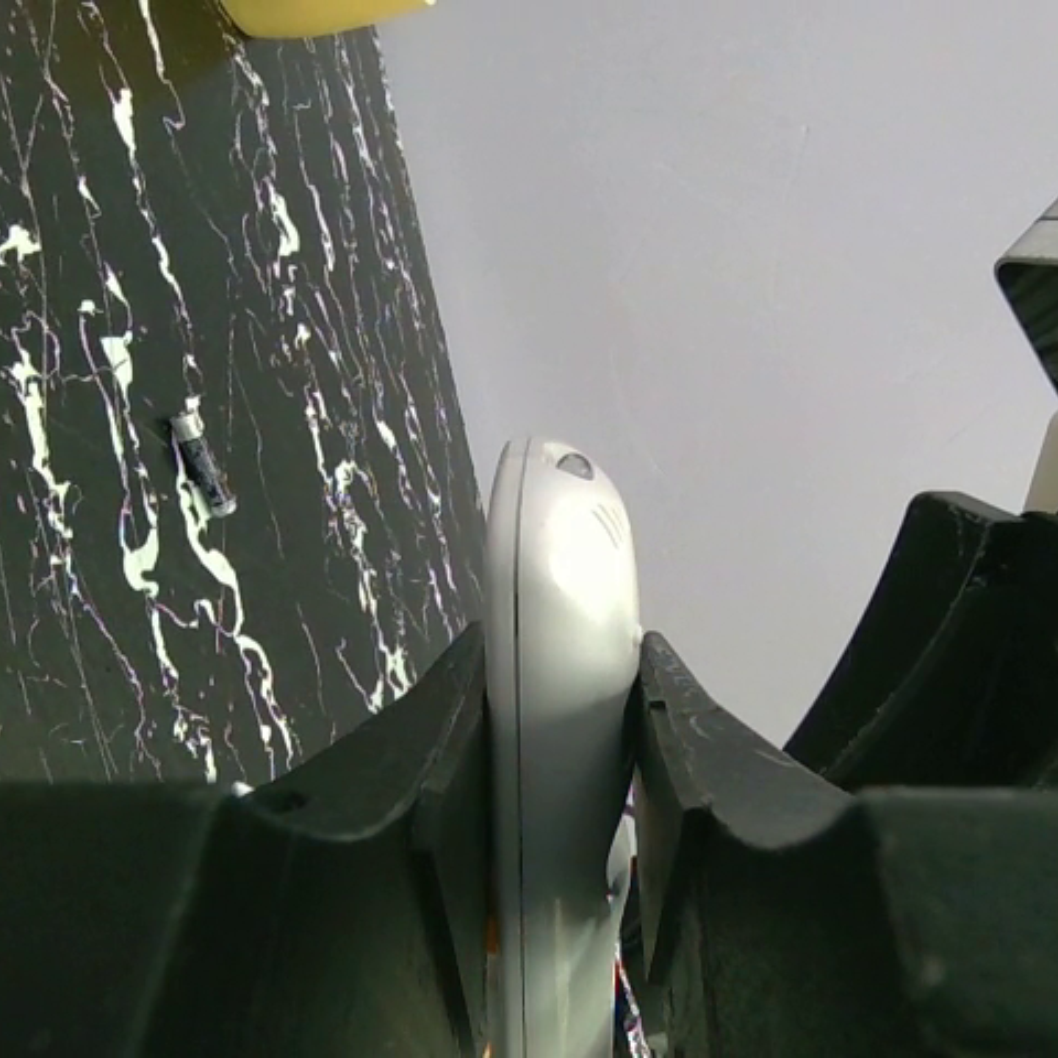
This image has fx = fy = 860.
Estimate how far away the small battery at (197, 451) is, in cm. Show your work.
Actual size ~ 4.2 cm
Edge pixels: (182, 416), (224, 515)
Size in pixels = sqrt((224 - 182)**2 + (515 - 416)**2) = 108 px
Depth = focal length * actual size / size in pixels = 860 * 4.2 / 108 = 33.4 cm
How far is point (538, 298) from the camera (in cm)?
76.8
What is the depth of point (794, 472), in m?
0.745
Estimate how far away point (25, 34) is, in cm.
29.4
